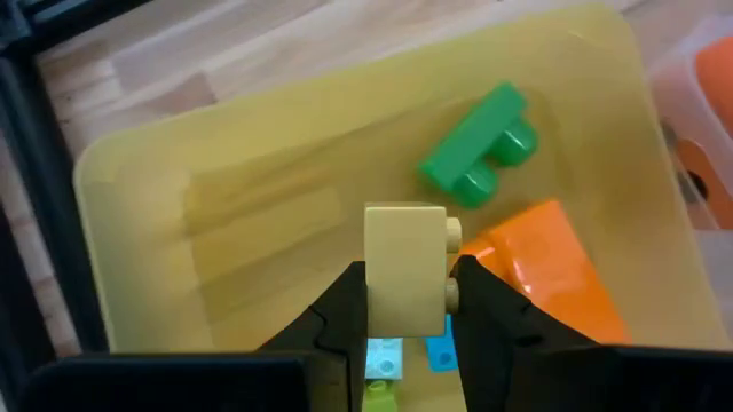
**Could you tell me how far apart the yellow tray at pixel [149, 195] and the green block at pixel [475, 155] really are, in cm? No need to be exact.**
20cm

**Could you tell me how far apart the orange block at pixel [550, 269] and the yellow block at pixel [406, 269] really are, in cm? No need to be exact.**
13cm

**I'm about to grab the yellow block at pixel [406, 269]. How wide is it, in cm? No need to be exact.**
2cm

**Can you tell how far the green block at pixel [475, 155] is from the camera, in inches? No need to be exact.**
7in

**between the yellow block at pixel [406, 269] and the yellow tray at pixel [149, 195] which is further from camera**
The yellow tray

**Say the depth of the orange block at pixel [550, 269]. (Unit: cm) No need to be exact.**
18cm

